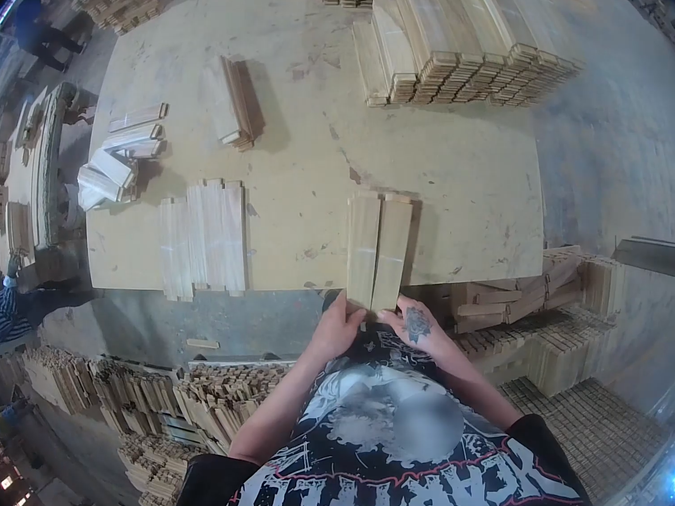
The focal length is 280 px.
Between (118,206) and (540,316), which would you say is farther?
(540,316)

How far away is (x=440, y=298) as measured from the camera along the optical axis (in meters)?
1.323

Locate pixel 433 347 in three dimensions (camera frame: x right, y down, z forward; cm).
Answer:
(15.3, 15.0, 39.9)

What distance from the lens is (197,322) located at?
4.925ft

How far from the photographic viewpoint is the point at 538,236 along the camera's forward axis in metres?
0.513

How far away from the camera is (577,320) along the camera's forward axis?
104.5 centimetres

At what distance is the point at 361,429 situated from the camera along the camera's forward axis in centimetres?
27.2

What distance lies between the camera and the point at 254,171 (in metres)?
0.538

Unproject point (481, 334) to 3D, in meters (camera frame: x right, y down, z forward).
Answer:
(0.719, 0.405, 1.192)

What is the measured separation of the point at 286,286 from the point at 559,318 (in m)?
1.476

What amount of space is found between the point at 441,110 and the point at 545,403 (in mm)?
1421

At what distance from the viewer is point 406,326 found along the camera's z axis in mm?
440

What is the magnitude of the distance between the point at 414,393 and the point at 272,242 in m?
0.393

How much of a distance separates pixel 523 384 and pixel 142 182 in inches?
74.85

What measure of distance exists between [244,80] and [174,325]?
157.3 centimetres

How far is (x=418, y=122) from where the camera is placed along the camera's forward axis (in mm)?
507

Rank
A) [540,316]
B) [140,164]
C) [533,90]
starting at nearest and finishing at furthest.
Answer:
1. [533,90]
2. [140,164]
3. [540,316]

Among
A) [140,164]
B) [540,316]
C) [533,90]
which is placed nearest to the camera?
[533,90]

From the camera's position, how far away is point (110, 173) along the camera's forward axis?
466 mm

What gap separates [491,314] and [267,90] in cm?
115.8

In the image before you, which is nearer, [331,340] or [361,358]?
[331,340]

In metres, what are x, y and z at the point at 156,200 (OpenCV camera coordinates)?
(-0.436, -0.128, 0.550)
